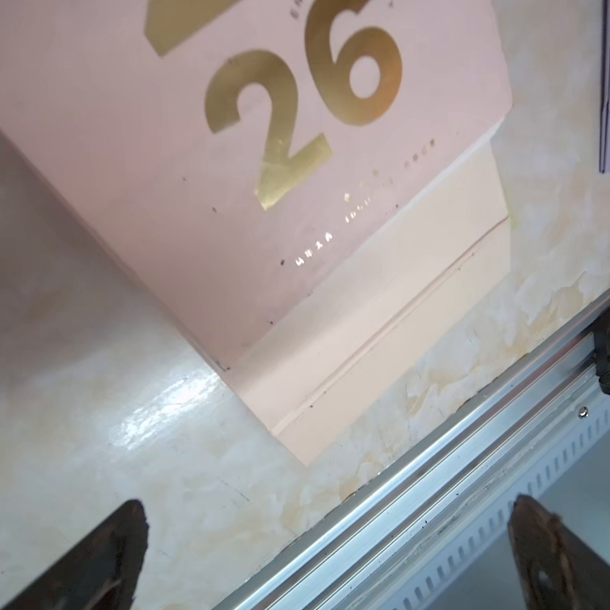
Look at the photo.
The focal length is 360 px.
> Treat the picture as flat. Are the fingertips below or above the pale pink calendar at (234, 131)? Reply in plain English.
The fingertips appear below the pale pink calendar at (234, 131) in the picture.
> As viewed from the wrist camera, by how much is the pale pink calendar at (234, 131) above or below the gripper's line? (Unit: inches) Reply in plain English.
Approximately 3.3 in up.
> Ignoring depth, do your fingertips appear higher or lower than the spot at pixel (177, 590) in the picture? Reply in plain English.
The fingertips are higher in the picture.
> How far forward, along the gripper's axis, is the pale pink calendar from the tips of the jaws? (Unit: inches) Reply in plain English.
2.0 in in the pointing direction.
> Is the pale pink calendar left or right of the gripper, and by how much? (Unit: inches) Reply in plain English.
Approximately 1.0 in to the left.
